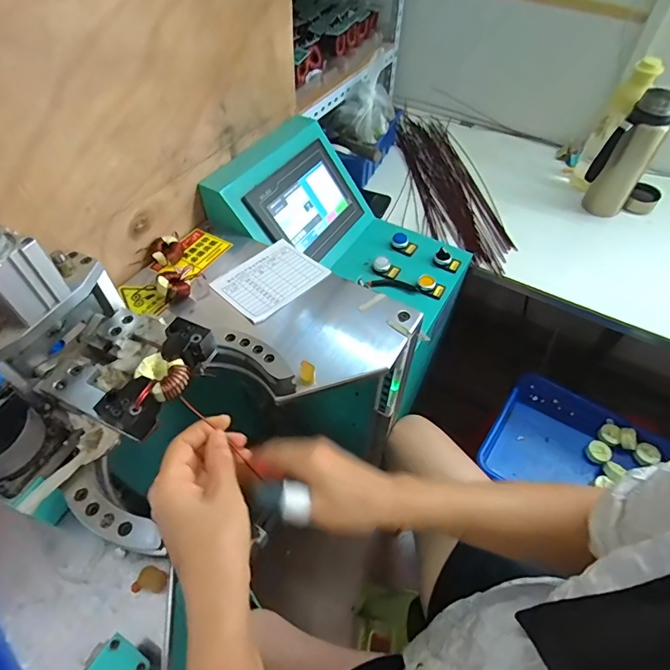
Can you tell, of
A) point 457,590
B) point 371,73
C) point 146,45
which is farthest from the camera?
point 371,73

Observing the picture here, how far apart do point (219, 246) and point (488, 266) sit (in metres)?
0.463

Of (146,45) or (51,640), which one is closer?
(51,640)

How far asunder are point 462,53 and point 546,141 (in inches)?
12.14

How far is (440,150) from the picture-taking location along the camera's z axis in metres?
1.022

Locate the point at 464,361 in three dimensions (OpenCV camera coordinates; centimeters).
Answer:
(41.7, 8.5, 135.3)

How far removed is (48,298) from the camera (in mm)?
327

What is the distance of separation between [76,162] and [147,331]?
0.745 ft

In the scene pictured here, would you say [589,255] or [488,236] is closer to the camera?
[488,236]

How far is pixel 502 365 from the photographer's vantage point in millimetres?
1364

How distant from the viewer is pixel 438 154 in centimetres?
101.2

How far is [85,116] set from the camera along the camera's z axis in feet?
1.432

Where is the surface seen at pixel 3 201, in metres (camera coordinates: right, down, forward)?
(-0.323, -0.130, 0.409)

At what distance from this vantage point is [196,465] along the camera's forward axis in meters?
0.320

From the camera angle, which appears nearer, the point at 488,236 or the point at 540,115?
the point at 488,236

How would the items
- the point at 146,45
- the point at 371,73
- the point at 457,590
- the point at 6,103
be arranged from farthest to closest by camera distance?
the point at 371,73
the point at 457,590
the point at 146,45
the point at 6,103

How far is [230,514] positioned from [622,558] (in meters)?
0.254

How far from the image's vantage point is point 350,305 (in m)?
0.595

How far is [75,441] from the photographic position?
35.2 cm

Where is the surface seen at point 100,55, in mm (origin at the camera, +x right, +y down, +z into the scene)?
(-231, -277, 415)

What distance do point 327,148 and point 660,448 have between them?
0.798 m

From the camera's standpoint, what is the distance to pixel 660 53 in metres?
0.717

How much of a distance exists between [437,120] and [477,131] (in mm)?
110
